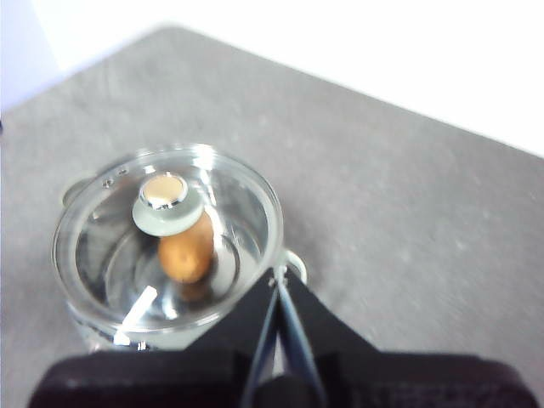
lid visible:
yes
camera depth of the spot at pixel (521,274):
53.5 centimeters
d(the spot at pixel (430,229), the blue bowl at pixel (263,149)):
not in the image
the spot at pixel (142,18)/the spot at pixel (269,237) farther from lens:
the spot at pixel (142,18)
